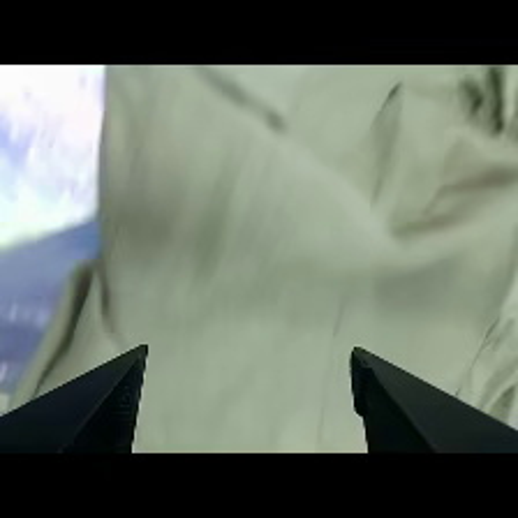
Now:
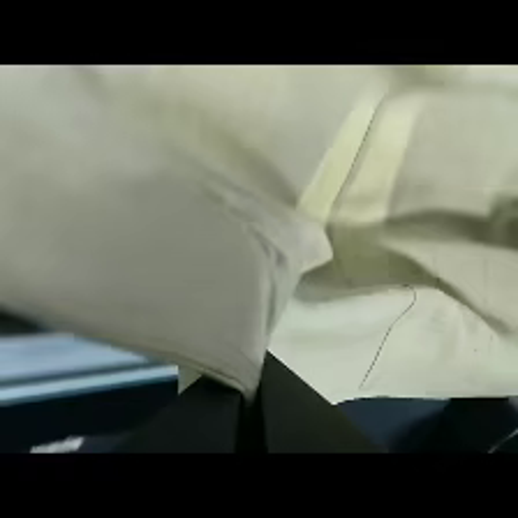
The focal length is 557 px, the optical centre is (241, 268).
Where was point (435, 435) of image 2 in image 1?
out of view
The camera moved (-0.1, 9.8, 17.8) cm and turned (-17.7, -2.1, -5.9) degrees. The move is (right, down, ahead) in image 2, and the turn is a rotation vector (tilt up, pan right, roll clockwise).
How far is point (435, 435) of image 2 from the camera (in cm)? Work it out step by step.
Same point in image 1: out of view, so can't triangulate
Depth ≈ 51.2 cm
